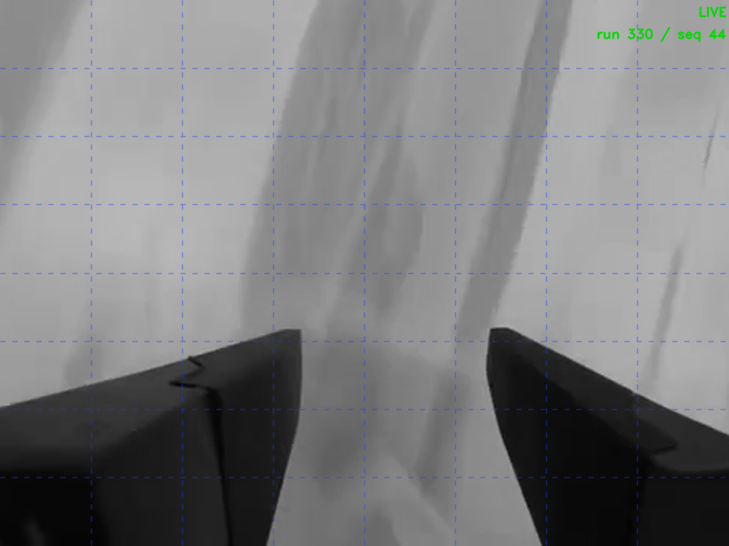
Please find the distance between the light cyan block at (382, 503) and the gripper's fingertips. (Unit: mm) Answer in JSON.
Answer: {"value_mm": 123}
